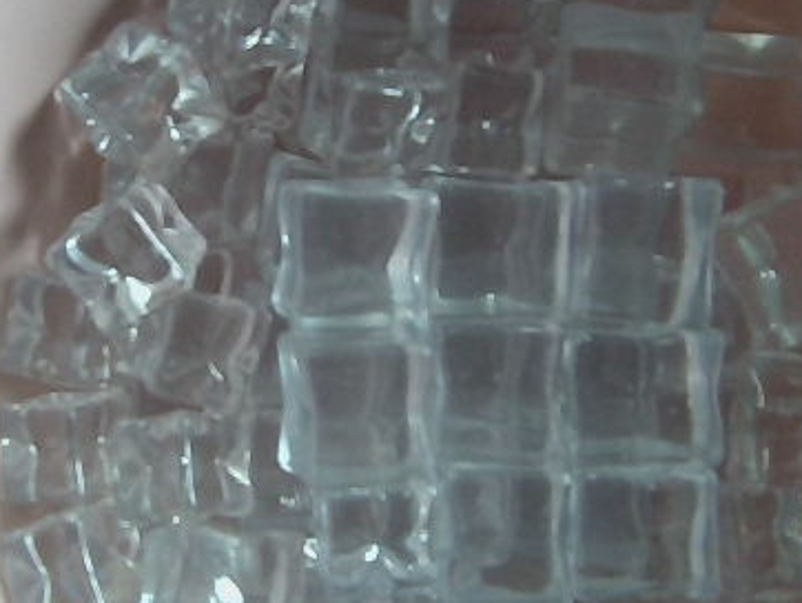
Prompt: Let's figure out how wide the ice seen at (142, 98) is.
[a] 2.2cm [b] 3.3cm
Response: a

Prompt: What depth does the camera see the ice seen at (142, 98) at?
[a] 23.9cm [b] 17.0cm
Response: b

